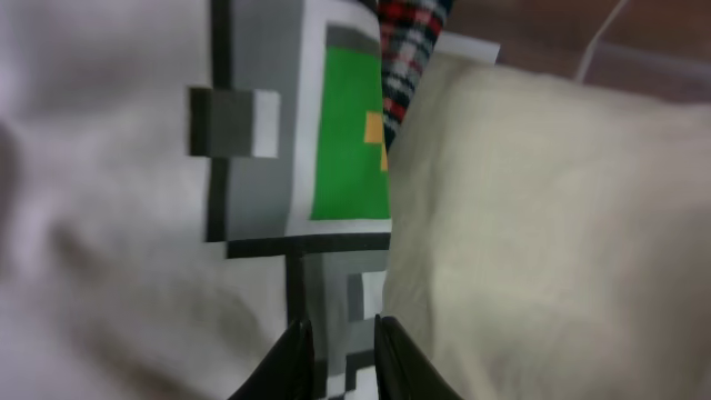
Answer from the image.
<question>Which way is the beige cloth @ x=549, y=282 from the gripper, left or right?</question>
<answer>right</answer>
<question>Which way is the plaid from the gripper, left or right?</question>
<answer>right</answer>
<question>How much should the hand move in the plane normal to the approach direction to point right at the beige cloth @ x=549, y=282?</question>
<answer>8.0 cm to the right, 2.1 cm down</answer>
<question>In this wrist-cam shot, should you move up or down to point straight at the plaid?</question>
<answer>up</answer>
